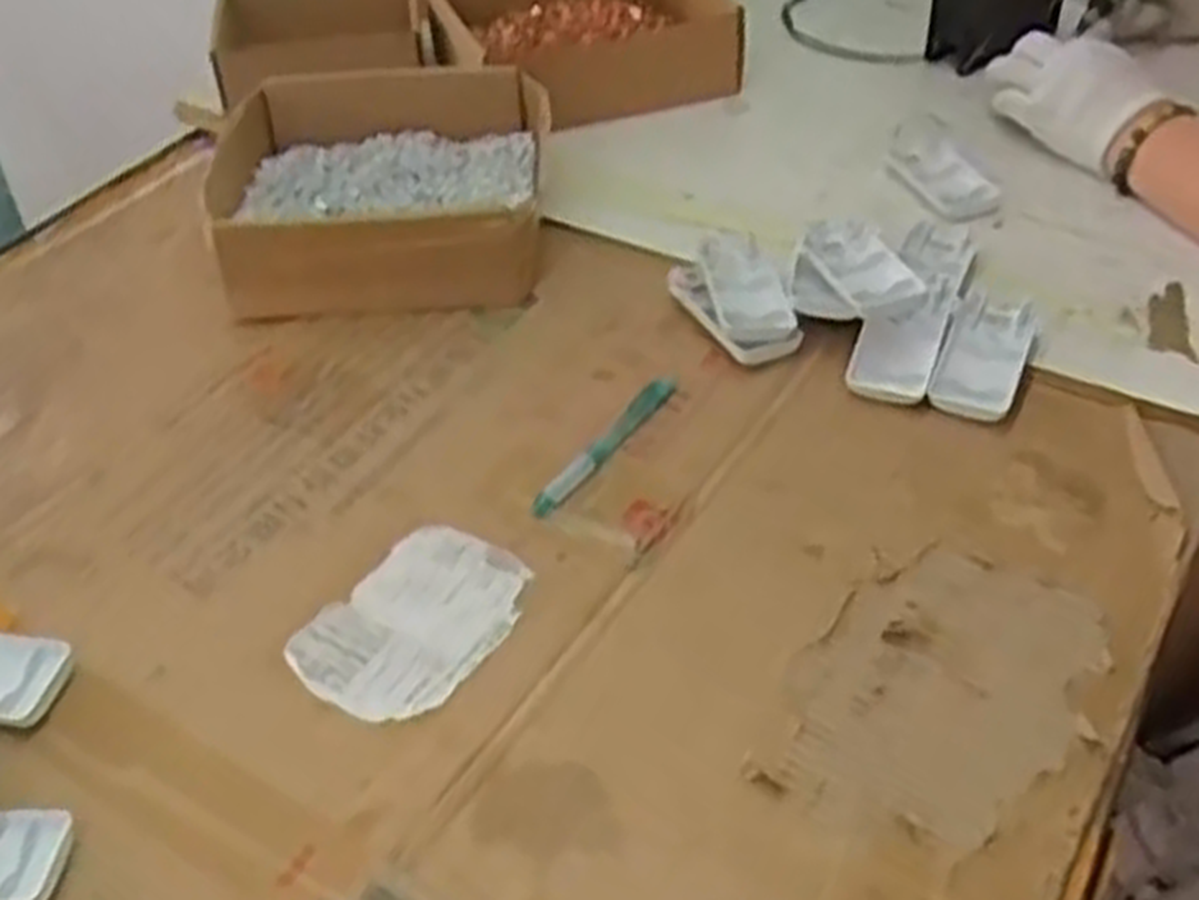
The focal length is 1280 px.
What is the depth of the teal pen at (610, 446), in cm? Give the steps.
Edge pixels: (671, 378), (534, 515)
Physical span across the view ≈ 10.8 cm
Apparent span = √((671 - 534)² + (515 - 378)²) = 194 px
Distance = focal length · physical span / apparent span = 1280 · 10.8 / 194 = 71.3 cm
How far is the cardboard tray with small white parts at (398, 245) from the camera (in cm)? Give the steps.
Edge pixels: (203, 194), (537, 194)
Physical span across the view ≈ 22.4 cm
Apparent span = 537 - 203 = 334 px
Distance = focal length · physical span / apparent span = 1280 · 22.4 / 334 = 85.8 cm
